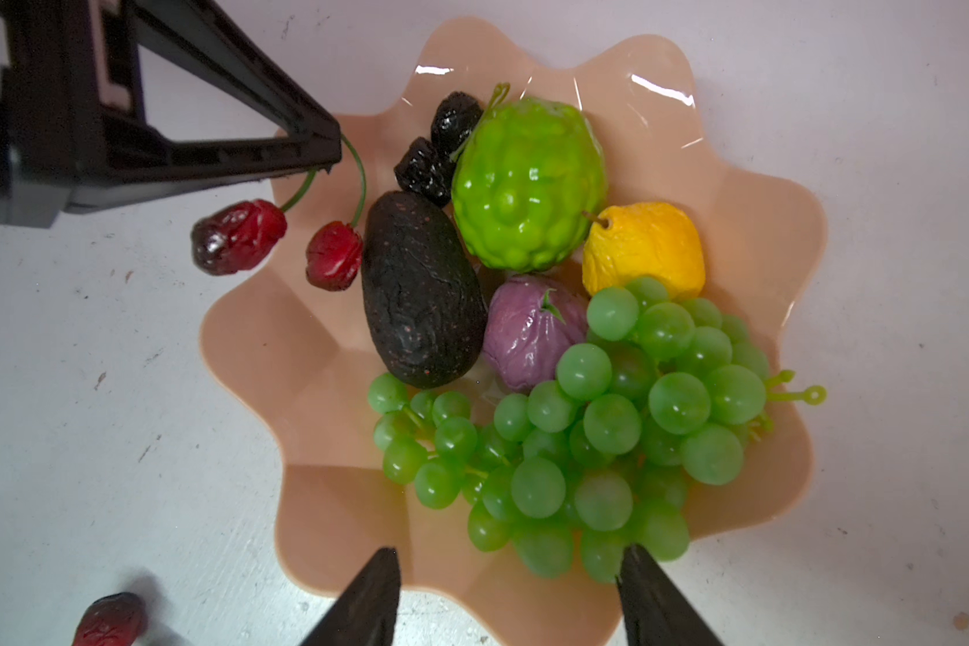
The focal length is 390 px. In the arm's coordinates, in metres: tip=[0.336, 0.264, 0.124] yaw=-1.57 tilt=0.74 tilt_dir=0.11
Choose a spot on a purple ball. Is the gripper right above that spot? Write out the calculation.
Purple ball: pixel (529, 336)
Where the gripper would land: (518, 537)
Gap right in the picture ≈ 0.004 m
Gap up in the picture ≈ 0.070 m
Picture right, in the arm's axes = (cos(yaw), sin(yaw)) = (cos(-1.57), sin(-1.57)) = (0.001, -1.000)
Picture up, in the arm's axes = (-sin(yaw), cos(yaw)) = (1.000, 0.001)
Move = gap right · picture right + gap up · picture up = 0.004 · (0.001, -1.000) + 0.070 · (1.000, 0.001) = (0.070, -0.004) m
Target = tip + move = (0.336, 0.264) + (0.070, -0.004) = (0.406, 0.260) m
Distance to move = √(0.070² + (-0.004)²) = 0.070 m
Lined up (within 0.02 m)? 0.070 ≥ 0.02, so no
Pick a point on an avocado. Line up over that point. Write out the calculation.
Avocado: pixel (422, 293)
Where the gripper would land: (518, 537)
Gap right in the picture ≈ -0.041 m
Gap up in the picture ≈ 0.088 m
Picture right, in the arm's axes = (cos(yaw), sin(yaw)) = (cos(-1.57), sin(-1.57)) = (0.001, -1.000)
Picture up, in the arm's axes = (-sin(yaw), cos(yaw)) = (1.000, 0.001)
Move = gap right · picture right + gap up · picture up = -0.041 · (0.001, -1.000) + 0.088 · (1.000, 0.001) = (0.088, 0.041) m
Target = tip + move = (0.336, 0.264) + (0.088, 0.041) = (0.424, 0.305) m
Distance to move = √(0.088² + 0.041²) = 0.097 m
Lined up before the move (within 0.02 m)? 0.097 ≥ 0.02, so no
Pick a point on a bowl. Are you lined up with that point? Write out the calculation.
Bowl: pixel (286, 348)
Where the gripper would land: (518, 537)
Gap right in the picture ≈ -0.109 m
Gap up in the picture ≈ 0.071 m
Picture right, in the arm's axes = (cos(yaw), sin(yaw)) = (cos(-1.57), sin(-1.57)) = (0.001, -1.000)
Picture up, in the arm's axes = (-sin(yaw), cos(yaw)) = (1.000, 0.001)
Move = gap right · picture right + gap up · picture up = -0.109 · (0.001, -1.000) + 0.071 · (1.000, 0.001) = (0.071, 0.109) m
Target = tip + move = (0.336, 0.264) + (0.071, 0.109) = (0.407, 0.373) m
Distance to move = √(0.071² + 0.109²) = 0.130 m
Lined up (within 0.02 m)? 0.130 ≥ 0.02, so no
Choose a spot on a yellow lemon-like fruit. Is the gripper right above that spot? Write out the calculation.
Yellow lemon-like fruit: pixel (649, 242)
Where the gripper would land: (518, 537)
Gap right in the picture ≈ 0.052 m
Gap up in the picture ≈ 0.101 m
Picture right, in the arm's axes = (cos(yaw), sin(yaw)) = (cos(-1.57), sin(-1.57)) = (0.001, -1.000)
Picture up, in the arm's axes = (-sin(yaw), cos(yaw)) = (1.000, 0.001)
Move = gap right · picture right + gap up · picture up = 0.052 · (0.001, -1.000) + 0.101 · (1.000, 0.001) = (0.101, -0.052) m
Target = tip + move = (0.336, 0.264) + (0.101, -0.052) = (0.437, 0.212) m
Distance to move = √(0.101² + (-0.052)²) = 0.114 m
Lined up (within 0.02 m)? 0.114 ≥ 0.02, so no
